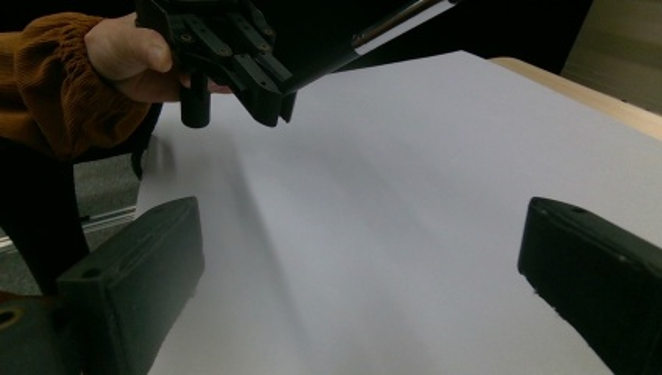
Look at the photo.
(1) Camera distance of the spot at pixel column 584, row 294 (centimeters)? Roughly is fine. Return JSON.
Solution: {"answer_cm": 7}
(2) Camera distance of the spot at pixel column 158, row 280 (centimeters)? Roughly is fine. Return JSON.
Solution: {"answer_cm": 7}
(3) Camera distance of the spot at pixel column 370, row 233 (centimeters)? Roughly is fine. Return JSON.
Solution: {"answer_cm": 26}
